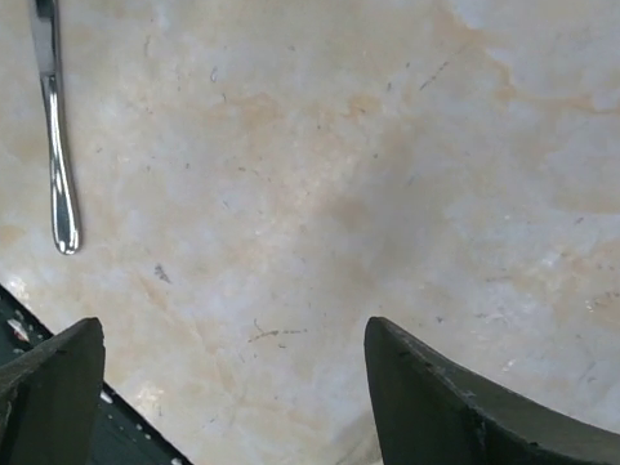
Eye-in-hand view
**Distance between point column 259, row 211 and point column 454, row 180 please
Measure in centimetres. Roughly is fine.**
9 centimetres

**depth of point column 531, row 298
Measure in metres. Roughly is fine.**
0.26 metres

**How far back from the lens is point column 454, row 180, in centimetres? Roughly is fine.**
25 centimetres

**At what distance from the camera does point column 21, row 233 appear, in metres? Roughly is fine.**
0.31 metres

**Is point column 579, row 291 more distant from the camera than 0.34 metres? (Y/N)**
N

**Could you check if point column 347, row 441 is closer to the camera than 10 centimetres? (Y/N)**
N

